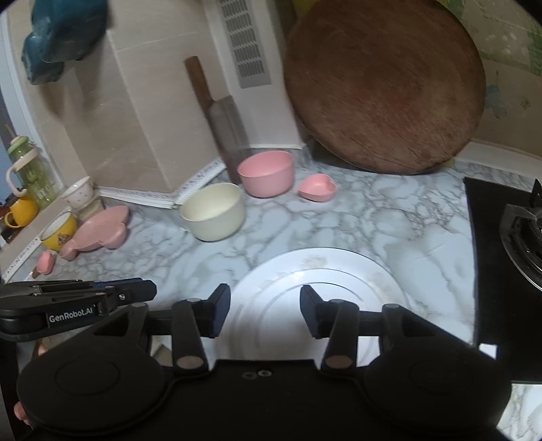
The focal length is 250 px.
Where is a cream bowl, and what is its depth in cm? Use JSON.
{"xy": [211, 222], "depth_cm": 38.3}
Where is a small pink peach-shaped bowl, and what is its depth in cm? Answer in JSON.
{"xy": [317, 187], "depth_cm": 46.0}
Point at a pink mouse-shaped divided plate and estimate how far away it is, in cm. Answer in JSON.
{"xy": [104, 228], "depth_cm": 56.6}
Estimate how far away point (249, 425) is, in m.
0.04
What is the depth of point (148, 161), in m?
0.41
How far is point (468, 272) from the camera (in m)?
0.25
